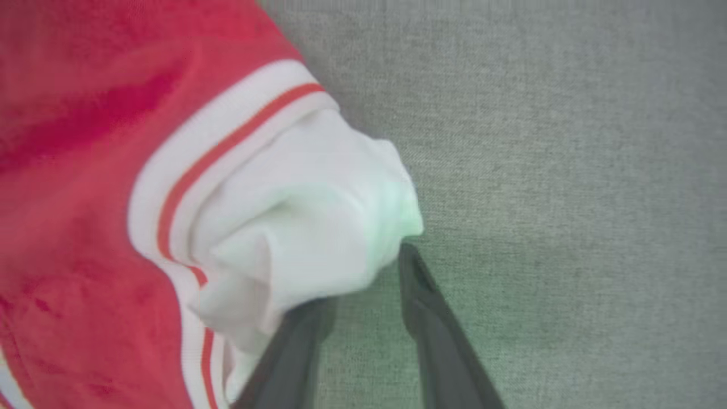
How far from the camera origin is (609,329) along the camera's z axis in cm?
10.9

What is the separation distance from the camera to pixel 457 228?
10.8cm

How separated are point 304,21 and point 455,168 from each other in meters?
0.08

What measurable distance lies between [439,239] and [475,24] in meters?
0.09

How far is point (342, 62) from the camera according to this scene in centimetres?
11.1

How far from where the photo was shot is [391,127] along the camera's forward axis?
10.9 centimetres

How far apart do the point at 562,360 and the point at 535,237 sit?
0.165 ft

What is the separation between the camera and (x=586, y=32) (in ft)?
0.39

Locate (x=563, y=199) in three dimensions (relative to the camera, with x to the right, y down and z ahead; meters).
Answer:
(0.079, -0.002, 0.111)

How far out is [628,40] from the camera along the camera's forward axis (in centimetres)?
11.9

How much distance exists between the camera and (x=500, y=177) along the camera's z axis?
110 mm

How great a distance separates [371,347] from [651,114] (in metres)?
0.15

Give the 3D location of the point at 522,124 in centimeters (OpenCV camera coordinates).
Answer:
(6.4, -3.2, 11.2)

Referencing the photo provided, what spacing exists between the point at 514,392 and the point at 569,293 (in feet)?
0.15

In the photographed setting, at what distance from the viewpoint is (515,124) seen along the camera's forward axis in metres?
0.11

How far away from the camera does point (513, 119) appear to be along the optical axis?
112mm

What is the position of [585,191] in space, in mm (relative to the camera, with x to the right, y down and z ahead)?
(89, -5, 111)

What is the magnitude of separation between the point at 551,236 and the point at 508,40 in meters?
0.08
